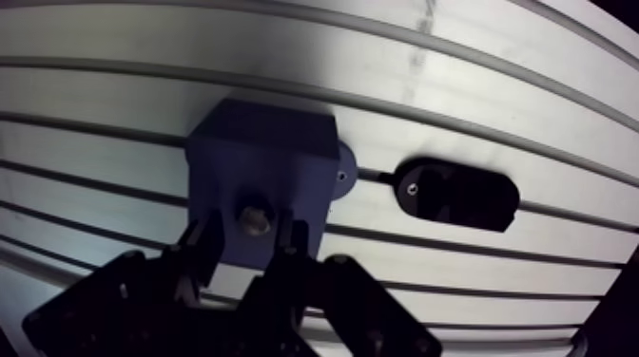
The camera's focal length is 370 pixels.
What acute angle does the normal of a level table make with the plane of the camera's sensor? Approximately 63 degrees.
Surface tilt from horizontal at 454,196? Approximately 33 degrees.
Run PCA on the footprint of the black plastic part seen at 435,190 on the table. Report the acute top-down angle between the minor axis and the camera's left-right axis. Approximately 90 degrees.
